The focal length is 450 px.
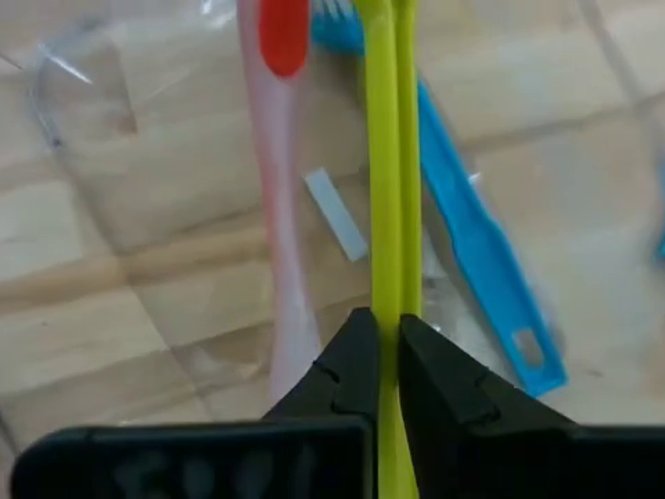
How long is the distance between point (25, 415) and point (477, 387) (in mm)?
193

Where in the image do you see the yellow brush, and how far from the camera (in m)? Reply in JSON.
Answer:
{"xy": [388, 180], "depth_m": 0.102}

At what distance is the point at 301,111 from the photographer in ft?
0.61

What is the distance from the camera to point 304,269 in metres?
0.19

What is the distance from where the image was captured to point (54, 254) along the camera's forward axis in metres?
0.19

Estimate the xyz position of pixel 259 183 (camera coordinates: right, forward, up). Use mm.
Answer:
(-30, 187, 27)

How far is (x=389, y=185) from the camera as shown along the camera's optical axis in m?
0.10

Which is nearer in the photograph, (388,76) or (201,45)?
(388,76)

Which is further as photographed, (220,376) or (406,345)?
(220,376)

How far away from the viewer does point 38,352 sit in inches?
7.29

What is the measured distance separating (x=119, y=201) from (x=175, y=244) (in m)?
0.03

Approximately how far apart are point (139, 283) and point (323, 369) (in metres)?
0.14

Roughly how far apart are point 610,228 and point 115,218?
20.9 centimetres

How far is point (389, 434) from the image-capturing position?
0.10 metres

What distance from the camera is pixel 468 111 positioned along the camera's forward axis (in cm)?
18.9

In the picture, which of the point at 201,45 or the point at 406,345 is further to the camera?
the point at 201,45

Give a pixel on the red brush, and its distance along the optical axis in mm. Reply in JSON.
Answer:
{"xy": [281, 153], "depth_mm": 187}

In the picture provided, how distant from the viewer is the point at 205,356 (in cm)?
18.6

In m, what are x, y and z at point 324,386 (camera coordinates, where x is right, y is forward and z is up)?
(-0.001, 0.068, -0.021)
